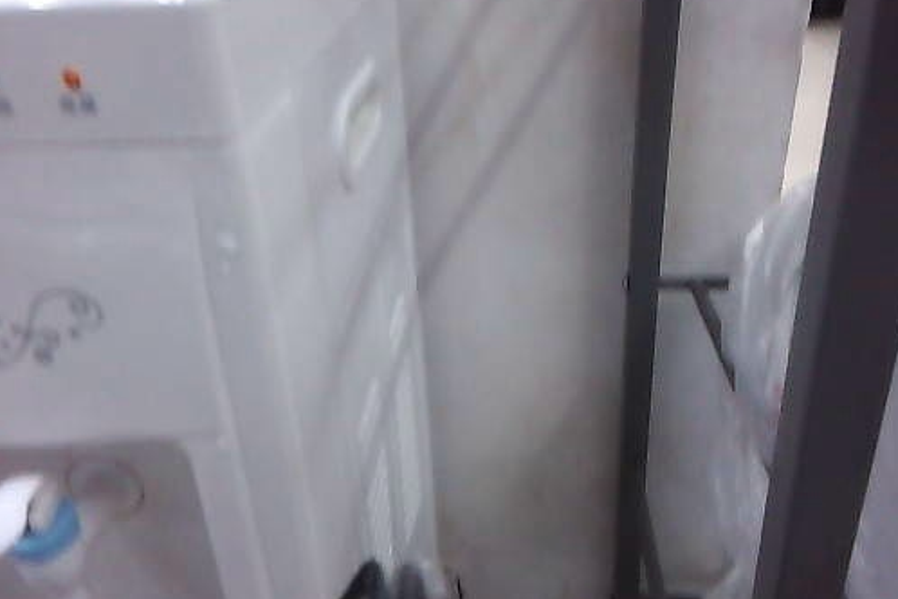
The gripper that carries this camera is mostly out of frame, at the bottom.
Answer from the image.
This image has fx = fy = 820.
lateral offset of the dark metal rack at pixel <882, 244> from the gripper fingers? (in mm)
103 mm right.
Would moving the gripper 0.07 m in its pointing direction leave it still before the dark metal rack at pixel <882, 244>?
Yes.
